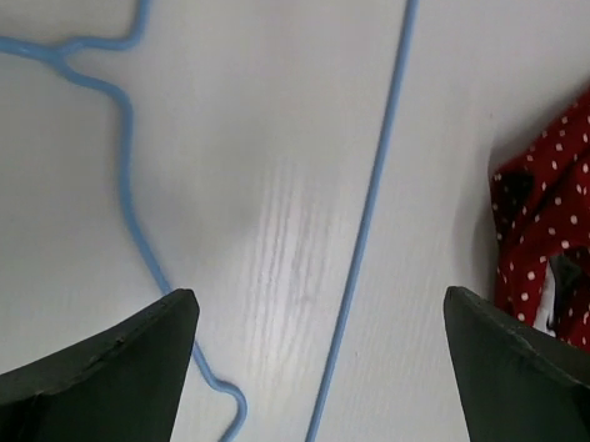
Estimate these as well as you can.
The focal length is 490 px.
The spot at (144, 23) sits 7.2 inches from the camera.
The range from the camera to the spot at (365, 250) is 9.2 inches.
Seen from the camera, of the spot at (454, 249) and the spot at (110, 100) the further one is the spot at (454, 249).
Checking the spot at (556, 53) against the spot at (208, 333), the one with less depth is the spot at (208, 333).
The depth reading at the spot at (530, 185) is 9.7 inches.
